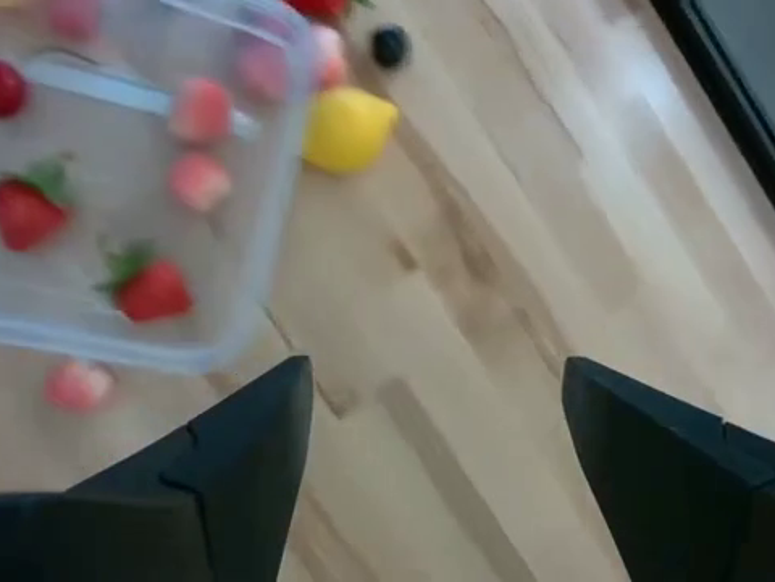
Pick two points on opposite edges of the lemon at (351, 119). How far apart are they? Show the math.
Physical size ~ 4.7 cm
Endpoints: (329, 172), (365, 90)
Apparent size = sqrt((365 - 329)**2 + (172 - 90)**2) = 90 px
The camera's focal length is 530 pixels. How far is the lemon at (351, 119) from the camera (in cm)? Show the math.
Depth = focal length * physical size / apparent size = 530 * 4.7 / 90 = 27.7 cm
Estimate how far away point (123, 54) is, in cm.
27.7
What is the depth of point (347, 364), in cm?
29.2
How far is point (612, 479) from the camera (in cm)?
8.9
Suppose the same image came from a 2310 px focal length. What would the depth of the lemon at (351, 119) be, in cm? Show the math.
Depth = focal length * physical size / apparent size = 2310 * 4.7 / 90 = 120.6 cm
